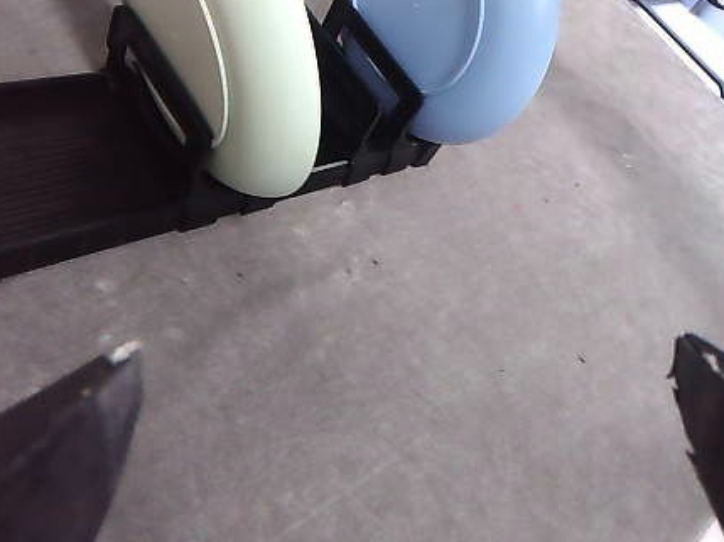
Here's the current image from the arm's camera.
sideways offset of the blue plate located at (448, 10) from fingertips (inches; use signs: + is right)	0.9
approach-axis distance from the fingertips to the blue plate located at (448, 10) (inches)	15.6
